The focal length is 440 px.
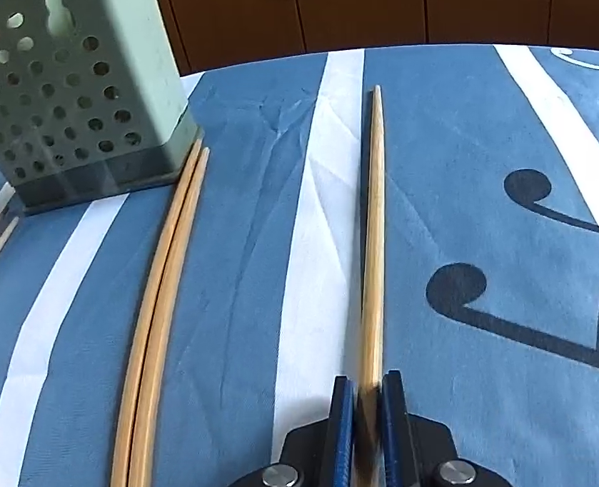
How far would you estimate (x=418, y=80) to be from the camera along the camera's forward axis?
0.264m

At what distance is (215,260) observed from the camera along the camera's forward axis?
0.179 metres

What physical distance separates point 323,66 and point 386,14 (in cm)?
104.9

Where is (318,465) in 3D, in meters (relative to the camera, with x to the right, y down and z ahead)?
(0.003, 0.045, 0.083)

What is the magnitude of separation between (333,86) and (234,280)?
0.537ft

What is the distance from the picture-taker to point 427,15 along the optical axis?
115.3 cm

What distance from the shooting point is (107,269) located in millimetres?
192

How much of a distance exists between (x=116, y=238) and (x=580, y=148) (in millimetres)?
239

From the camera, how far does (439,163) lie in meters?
0.197

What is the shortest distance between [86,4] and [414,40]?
125.6cm

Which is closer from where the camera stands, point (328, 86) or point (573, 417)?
point (573, 417)

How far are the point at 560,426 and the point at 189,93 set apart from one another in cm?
31.1

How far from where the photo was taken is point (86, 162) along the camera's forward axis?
0.224 metres

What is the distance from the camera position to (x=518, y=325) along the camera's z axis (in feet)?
0.422

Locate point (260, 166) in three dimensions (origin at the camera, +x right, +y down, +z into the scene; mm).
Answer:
(-20, -39, 223)

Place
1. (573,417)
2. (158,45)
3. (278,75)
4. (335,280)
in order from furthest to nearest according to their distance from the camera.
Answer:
(278,75), (158,45), (335,280), (573,417)

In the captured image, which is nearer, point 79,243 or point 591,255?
point 591,255

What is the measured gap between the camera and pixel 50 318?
0.586 feet

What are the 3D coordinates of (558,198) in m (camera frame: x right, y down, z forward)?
(0.111, -0.021, 0.167)

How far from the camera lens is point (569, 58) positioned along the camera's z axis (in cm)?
27.2

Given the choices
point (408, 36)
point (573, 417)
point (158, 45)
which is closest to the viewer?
point (573, 417)

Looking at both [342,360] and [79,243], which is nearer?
[342,360]

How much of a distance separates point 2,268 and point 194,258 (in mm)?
137
